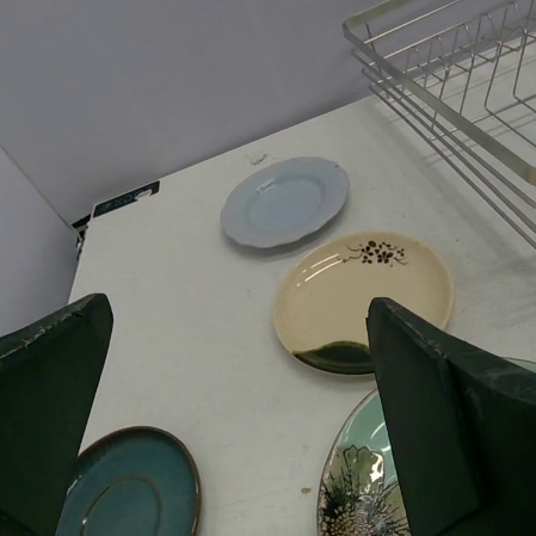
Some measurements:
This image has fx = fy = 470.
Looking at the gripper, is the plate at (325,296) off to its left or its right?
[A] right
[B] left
[A]
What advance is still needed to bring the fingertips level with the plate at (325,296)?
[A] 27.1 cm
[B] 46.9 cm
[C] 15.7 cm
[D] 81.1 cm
[C]
